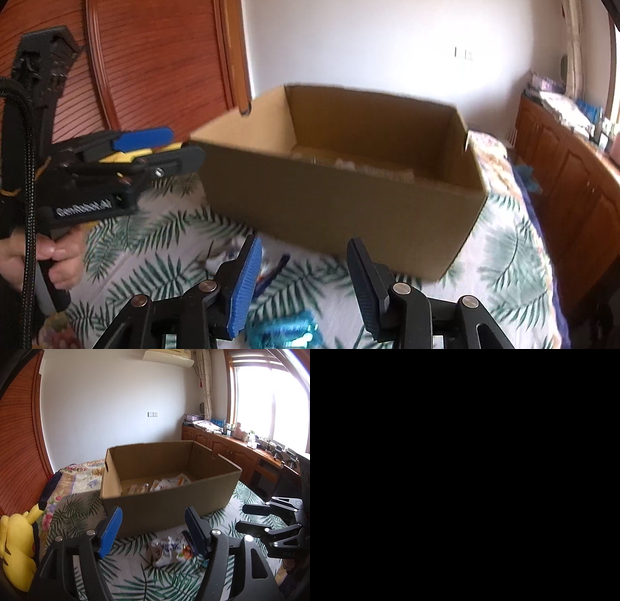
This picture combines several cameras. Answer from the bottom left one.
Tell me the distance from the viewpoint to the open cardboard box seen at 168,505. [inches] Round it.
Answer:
8 in.
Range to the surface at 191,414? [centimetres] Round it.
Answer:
199 cm.
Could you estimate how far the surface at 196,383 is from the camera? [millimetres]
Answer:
1658 mm.
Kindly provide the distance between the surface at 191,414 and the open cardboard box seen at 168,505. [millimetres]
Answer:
2308 mm.
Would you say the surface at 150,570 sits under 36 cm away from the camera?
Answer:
Yes.
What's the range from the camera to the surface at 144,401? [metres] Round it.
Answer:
1.63 m.
